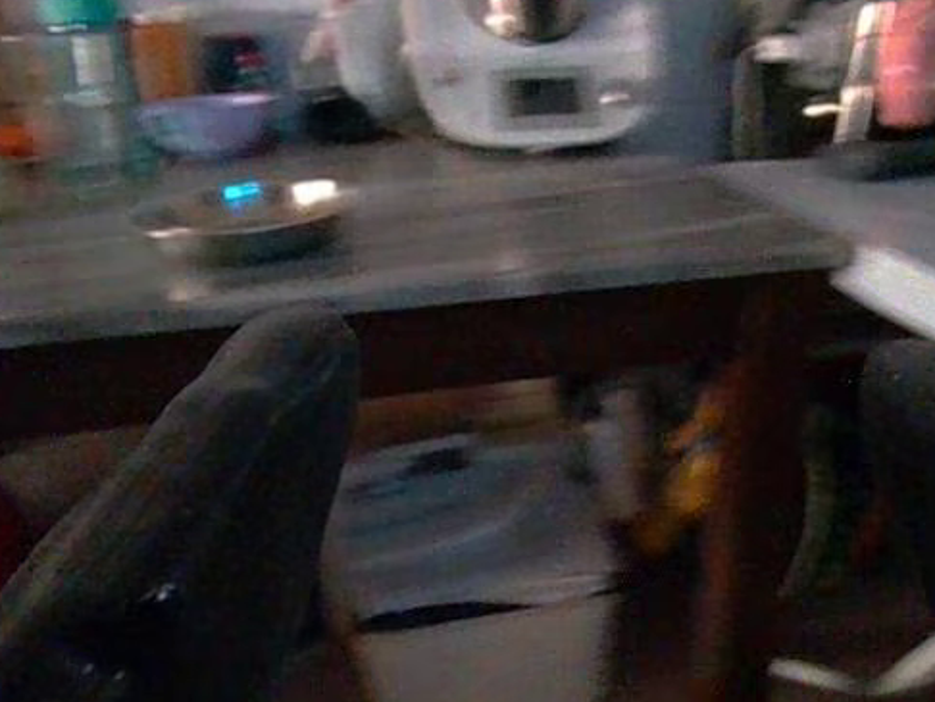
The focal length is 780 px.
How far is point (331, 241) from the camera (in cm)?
58.3
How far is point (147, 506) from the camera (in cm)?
6.1
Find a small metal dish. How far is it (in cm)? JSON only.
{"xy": [185, 231], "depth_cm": 52.0}
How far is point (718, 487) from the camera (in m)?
0.678
